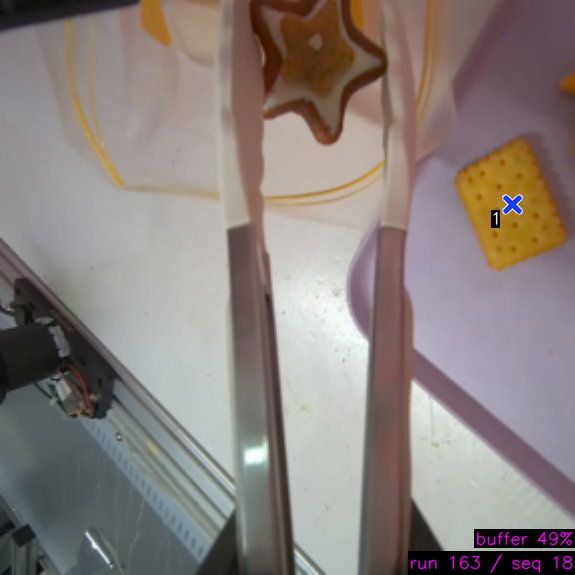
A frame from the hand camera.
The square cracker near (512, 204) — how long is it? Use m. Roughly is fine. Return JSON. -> {"answer_m": 0.05}
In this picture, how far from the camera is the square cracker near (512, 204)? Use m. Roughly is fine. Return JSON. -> {"answer_m": 0.16}
